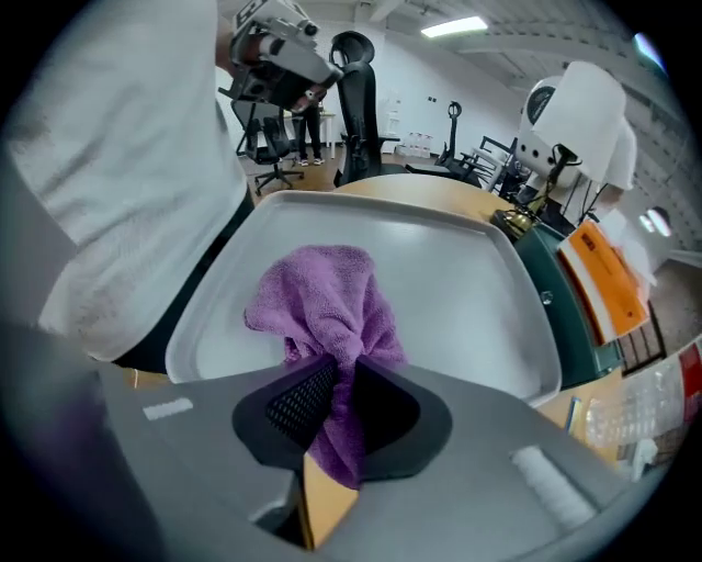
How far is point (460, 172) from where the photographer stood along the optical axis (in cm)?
139.1

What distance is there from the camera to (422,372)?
0.077 metres

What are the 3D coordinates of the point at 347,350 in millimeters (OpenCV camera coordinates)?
(-2, 46, 98)

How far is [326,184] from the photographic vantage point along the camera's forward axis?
1.793 m

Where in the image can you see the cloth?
(324,303)

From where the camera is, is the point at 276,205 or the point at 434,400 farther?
the point at 276,205

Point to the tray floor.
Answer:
[461,276]

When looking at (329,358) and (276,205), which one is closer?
(329,358)

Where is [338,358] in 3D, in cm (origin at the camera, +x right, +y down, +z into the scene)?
(-0.7, 5.1, 9.7)

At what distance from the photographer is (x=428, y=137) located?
2.493m

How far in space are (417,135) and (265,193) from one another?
296.1 centimetres

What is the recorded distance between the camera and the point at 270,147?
4.121 ft

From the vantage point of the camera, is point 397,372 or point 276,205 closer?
point 397,372

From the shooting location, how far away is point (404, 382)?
6.9cm

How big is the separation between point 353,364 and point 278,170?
219.1cm

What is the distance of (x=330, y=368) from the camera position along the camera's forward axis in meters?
0.092

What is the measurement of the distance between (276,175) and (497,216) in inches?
82.91

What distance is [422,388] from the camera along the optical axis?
0.206 ft
